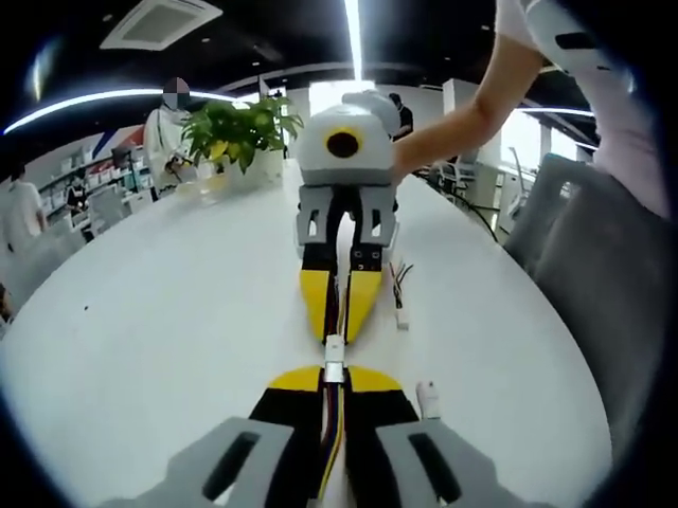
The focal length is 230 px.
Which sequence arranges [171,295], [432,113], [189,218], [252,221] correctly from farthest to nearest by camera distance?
[432,113] > [189,218] > [252,221] > [171,295]

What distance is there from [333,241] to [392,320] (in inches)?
3.02

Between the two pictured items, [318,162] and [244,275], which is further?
[244,275]

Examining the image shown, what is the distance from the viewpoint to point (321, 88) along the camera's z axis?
3965mm

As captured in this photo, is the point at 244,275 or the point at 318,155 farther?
the point at 244,275

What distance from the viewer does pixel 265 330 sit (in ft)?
0.531

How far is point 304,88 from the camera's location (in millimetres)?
4003

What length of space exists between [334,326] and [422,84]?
18.371 feet

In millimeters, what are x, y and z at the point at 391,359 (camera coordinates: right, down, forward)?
(36, 64, 135)

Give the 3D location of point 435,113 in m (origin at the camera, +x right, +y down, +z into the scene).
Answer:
(2.246, -3.364, 3.852)

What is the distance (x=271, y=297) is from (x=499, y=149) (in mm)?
4914

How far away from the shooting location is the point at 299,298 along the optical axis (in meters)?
0.194

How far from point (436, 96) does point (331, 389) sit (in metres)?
5.705

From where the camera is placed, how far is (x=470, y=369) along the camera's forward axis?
118 mm

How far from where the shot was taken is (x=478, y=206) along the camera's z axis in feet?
9.750

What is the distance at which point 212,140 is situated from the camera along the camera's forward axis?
1.506ft

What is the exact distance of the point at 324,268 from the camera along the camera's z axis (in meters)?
0.152

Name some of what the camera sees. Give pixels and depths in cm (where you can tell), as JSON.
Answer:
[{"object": "potted plant", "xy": [238, 132], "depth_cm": 48.1}, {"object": "small white JST connector", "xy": [334, 357], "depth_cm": 12.5}, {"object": "spare cable", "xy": [399, 291]}, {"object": "white table", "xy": [159, 318], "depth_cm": 16.6}, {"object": "loose white connector", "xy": [427, 398], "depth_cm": 10.6}]
